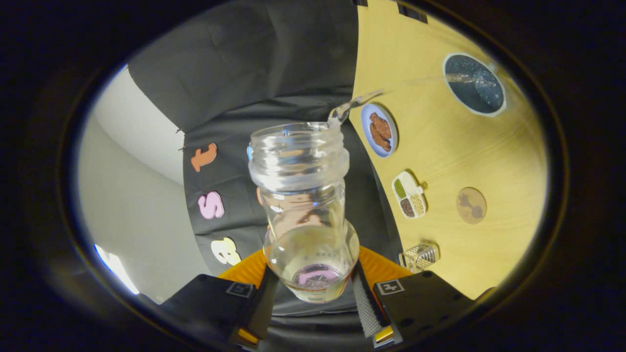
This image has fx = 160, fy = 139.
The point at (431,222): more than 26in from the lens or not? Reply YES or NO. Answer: NO.
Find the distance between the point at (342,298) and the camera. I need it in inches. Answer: About 25.8in.
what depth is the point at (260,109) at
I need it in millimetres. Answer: 957mm.
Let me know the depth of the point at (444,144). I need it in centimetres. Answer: It's roughly 22.7cm from the lens.
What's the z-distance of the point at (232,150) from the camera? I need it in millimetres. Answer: Maybe 961mm.
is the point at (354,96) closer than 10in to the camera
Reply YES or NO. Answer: NO.
